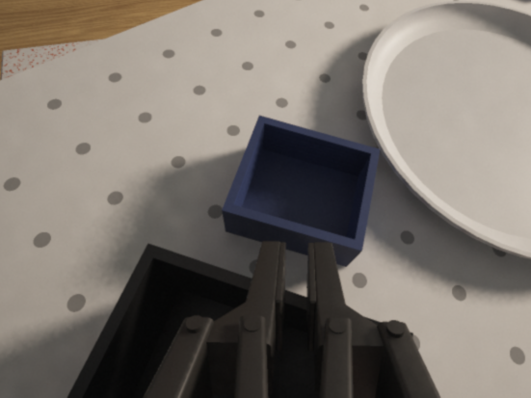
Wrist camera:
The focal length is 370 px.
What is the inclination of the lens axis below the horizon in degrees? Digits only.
67
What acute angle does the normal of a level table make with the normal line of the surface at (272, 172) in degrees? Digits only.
0
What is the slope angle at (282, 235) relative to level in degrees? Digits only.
90
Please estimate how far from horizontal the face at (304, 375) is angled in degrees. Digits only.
0
